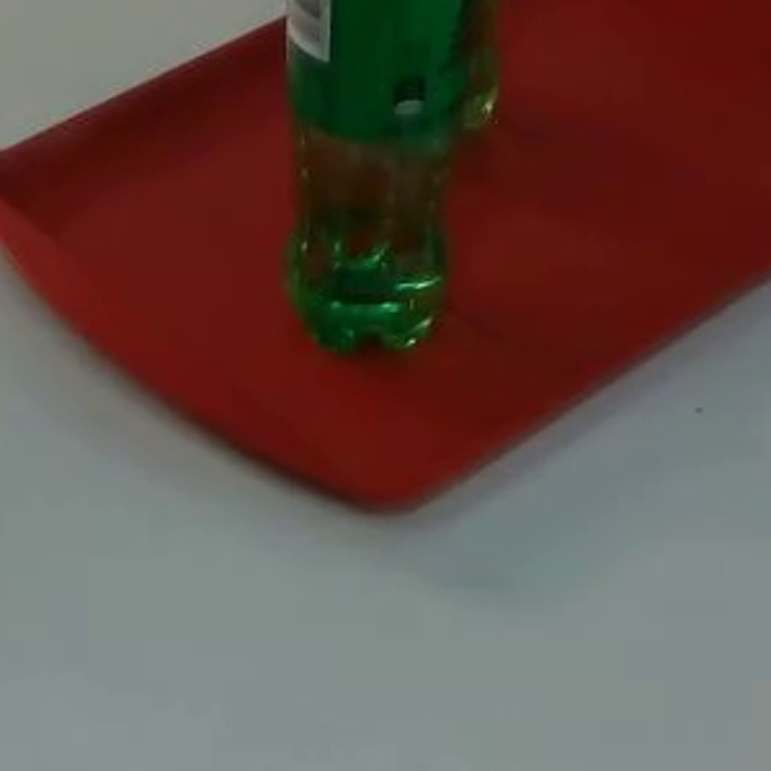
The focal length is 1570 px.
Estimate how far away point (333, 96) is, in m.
0.51
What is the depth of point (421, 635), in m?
0.51
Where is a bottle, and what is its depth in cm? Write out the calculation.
Location: (380, 9)
Endpoints: (295, 144), (452, 144)
Span in the image = 452 - 295 = 157 px
True span ~ 5.3 cm
Distance from the camera = focal length * true span / span in the image = 1570 * 5.3 / 157 = 53.0 cm
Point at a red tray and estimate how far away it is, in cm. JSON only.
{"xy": [707, 112], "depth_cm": 68.6}
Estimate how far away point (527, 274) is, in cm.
61.8
